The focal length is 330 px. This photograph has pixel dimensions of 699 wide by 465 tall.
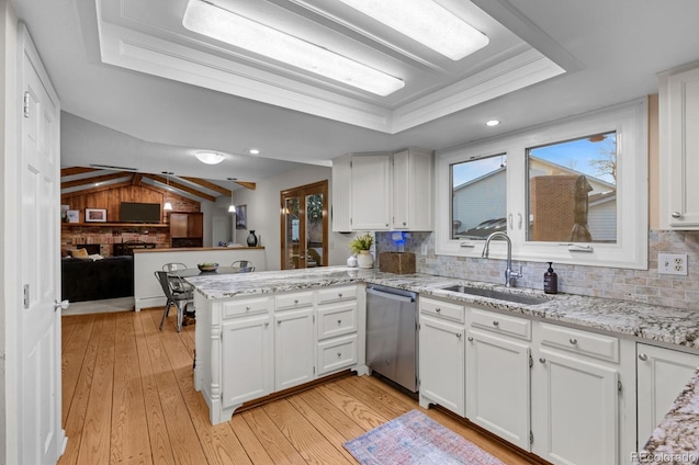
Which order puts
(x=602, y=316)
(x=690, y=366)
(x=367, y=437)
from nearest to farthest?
1. (x=690, y=366)
2. (x=602, y=316)
3. (x=367, y=437)

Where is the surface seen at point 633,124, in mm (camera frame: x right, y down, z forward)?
(1742, -662, 2036)

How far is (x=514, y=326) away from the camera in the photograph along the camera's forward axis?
1.95 m

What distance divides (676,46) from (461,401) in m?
2.21

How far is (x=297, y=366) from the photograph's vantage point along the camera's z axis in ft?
8.72

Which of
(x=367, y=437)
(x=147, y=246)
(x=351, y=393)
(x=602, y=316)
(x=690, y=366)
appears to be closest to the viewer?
(x=690, y=366)

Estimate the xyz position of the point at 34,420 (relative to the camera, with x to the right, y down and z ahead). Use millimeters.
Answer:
(-1321, 790, 1399)

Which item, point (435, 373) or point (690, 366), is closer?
point (690, 366)

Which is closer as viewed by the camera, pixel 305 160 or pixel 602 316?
pixel 602 316

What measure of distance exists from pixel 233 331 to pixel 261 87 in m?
1.64

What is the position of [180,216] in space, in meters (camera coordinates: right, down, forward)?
(-5.73, -0.54, 11.29)

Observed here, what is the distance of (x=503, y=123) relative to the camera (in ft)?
8.01

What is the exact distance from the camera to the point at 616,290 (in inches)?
82.5

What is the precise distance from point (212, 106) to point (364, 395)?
242 cm

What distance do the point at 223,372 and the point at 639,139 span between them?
3046 millimetres

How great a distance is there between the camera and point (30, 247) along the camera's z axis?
141 cm

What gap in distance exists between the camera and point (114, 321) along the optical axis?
16.0 ft

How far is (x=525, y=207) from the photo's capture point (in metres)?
2.58

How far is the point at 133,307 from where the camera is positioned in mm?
5706

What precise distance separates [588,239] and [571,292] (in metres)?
0.38

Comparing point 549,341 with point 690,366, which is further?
point 549,341

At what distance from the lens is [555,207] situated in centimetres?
242

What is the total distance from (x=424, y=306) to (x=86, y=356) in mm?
3532
